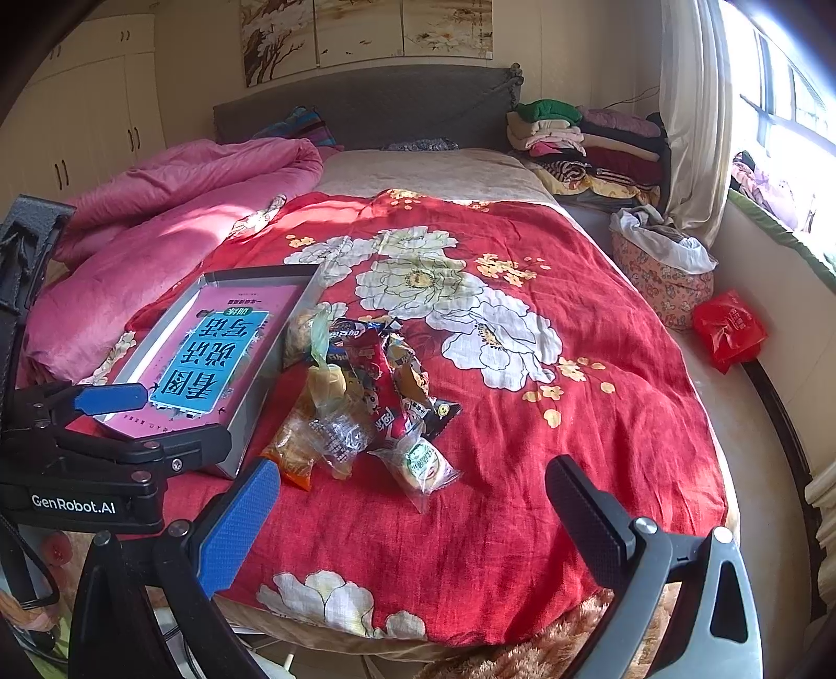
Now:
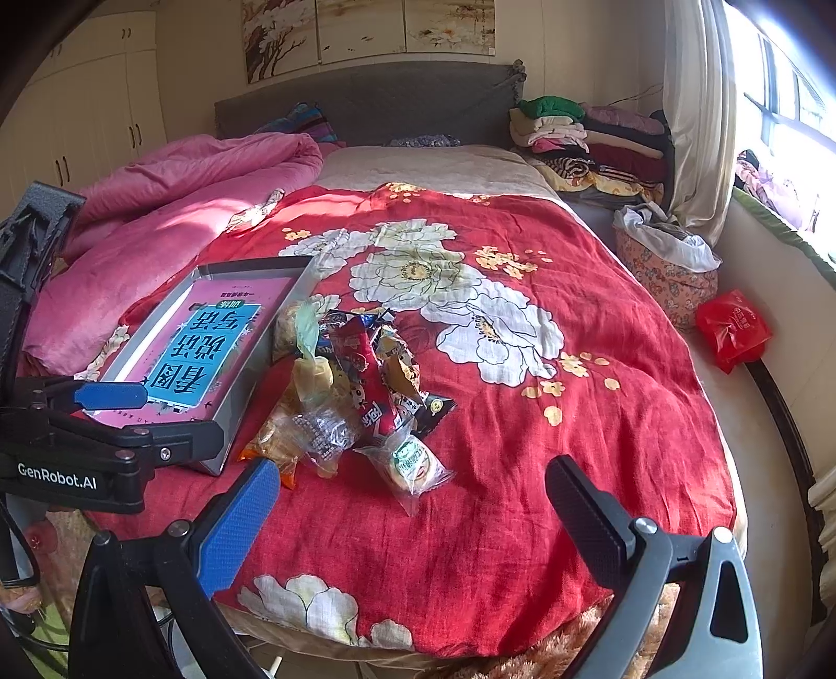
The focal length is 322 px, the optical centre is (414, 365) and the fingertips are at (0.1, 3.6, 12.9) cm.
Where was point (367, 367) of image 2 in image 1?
[381, 376]
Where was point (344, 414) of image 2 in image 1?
[357, 419]
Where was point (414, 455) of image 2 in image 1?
[425, 457]
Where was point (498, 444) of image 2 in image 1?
[502, 445]
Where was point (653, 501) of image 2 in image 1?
[646, 497]
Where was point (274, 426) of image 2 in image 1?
[290, 431]
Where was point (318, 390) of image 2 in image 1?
[332, 397]
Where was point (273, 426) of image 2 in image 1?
[289, 431]
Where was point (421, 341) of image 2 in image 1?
[427, 349]
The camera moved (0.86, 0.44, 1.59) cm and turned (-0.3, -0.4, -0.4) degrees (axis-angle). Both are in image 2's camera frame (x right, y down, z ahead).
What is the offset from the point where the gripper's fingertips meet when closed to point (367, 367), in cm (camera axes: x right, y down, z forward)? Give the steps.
Same point in image 1: (381, 376)
Lens distortion: too large to triangulate
Depth by eye ≈ 19.9 cm
Right of the camera = (x − centre x) × depth / focal length = (367 − 414) × 19.9 / 322 = -2.9 cm
Down from the camera = (y − centre y) × depth / focal length = (367 − 365) × 19.9 / 322 = 0.1 cm
Offset = (right, down, depth) − fingertips = (-2.9, 0.1, 19.9) − (0.1, 3.6, 12.9) = (-3.0, -3.5, 7.0) cm
Is that point where the fingertips would close? no
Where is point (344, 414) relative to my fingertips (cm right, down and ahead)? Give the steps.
Same point in image 1: (357, 419)
Lens distortion: too large to triangulate
Depth by eye ≈ 22.3 cm
Right of the camera ≈ -5.0 cm
Down from the camera ≈ 3.5 cm
Offset = (right, down, depth) − fingertips = (-5.0, 3.5, 22.3) − (0.1, 3.6, 12.9) = (-5.1, -0.1, 9.4) cm
Is that point where the fingertips would close? no
